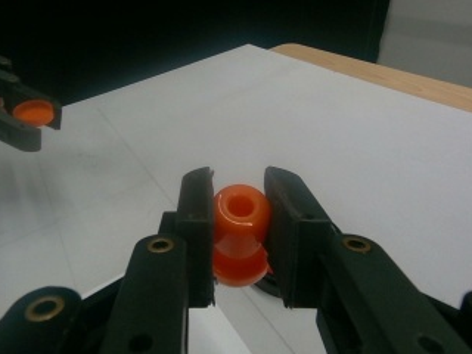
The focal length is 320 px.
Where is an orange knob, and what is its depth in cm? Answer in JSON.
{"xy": [242, 210], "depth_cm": 8.5}
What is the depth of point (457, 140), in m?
0.29
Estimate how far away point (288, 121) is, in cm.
35.4
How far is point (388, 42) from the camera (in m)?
1.57
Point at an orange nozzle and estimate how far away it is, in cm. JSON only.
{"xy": [34, 111], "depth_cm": 23.5}
